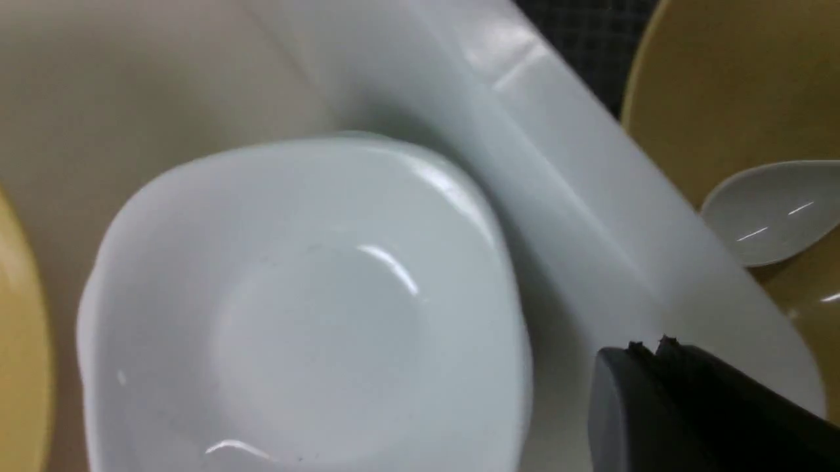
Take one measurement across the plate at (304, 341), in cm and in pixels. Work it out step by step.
Physical size ≈ 12.8 cm
Edges: (81, 303), (518, 303)
Size in the image = 518 - 81 = 437 px
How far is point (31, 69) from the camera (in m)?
0.296
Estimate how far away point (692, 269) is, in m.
0.134
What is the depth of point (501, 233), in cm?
17.0
